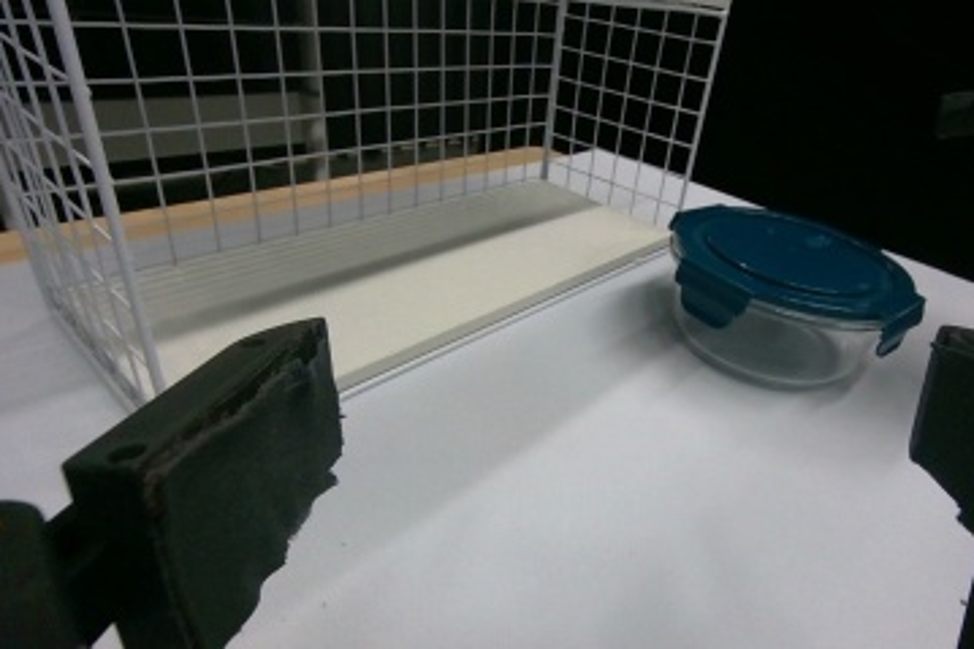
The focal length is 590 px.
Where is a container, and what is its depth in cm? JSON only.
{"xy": [799, 302], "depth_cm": 30.9}
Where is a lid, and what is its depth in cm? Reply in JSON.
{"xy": [758, 256], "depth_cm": 34.6}
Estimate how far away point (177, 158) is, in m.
0.431
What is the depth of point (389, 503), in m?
0.243
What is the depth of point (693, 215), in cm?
39.3
